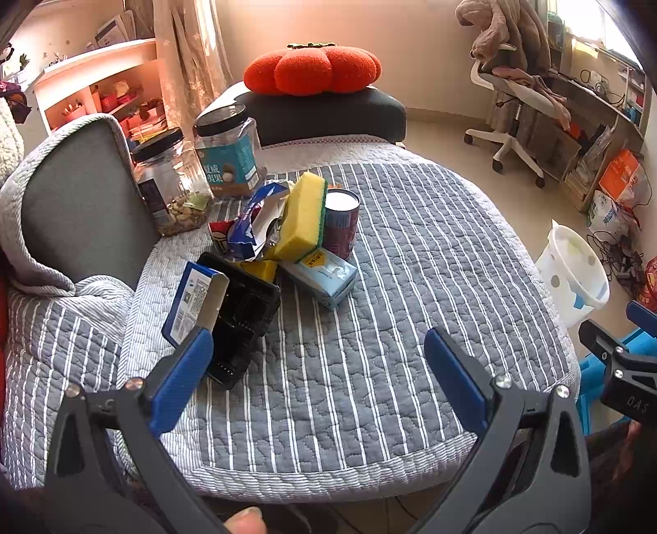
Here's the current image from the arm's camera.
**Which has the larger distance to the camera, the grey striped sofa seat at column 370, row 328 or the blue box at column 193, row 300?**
grey striped sofa seat

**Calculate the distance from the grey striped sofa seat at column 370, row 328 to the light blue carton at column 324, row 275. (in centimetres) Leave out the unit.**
8.0

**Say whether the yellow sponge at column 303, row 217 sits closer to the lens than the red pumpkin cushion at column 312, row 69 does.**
Yes.

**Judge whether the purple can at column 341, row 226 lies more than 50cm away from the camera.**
No.

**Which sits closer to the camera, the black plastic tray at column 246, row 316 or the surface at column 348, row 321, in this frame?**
black plastic tray at column 246, row 316

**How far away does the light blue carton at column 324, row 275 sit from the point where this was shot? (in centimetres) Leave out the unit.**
28.1

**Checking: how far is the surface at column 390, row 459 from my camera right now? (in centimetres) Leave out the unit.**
17.7

